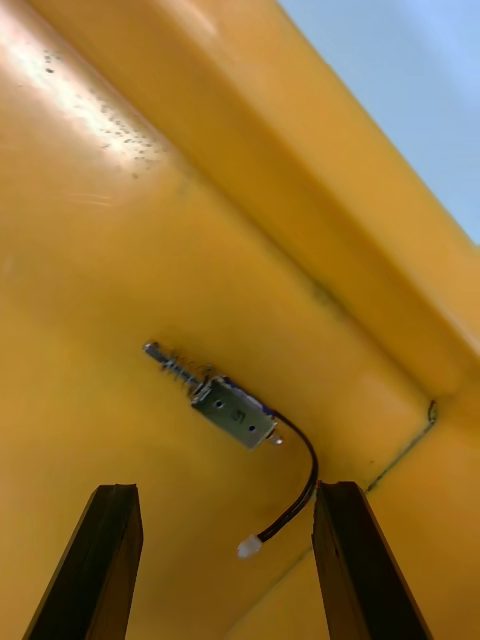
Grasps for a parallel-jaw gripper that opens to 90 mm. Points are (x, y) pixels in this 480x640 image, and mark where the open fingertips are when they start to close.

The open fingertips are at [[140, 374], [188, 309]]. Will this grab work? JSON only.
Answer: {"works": false, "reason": "misses"}

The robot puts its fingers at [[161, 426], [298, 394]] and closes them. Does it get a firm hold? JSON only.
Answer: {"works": true}

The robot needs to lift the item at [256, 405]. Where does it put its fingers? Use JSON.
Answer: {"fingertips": [[196, 435], [262, 361]]}

